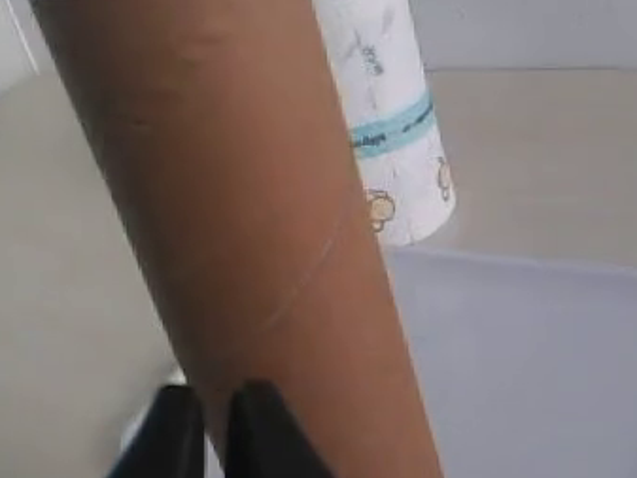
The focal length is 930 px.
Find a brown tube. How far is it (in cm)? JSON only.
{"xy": [193, 68], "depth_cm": 15.7}
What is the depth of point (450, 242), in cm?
54.1
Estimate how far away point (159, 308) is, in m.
0.20
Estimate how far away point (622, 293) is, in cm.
44.7
